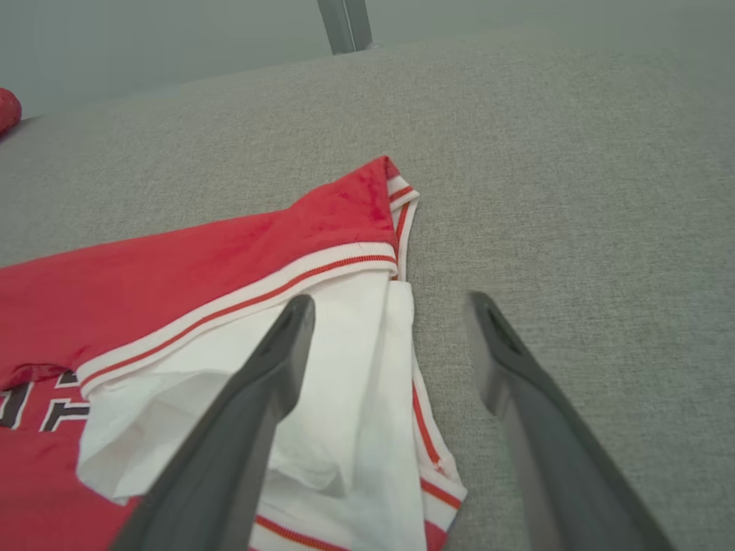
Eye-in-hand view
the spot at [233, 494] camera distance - 6.2 centimetres.
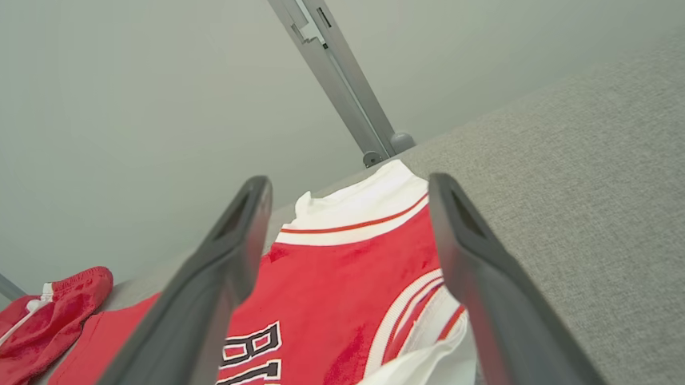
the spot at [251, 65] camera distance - 58.4 centimetres.
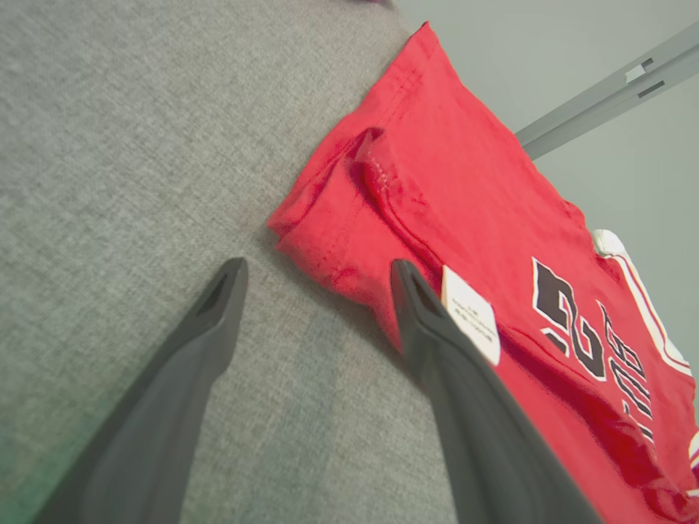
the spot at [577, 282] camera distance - 26.0 centimetres.
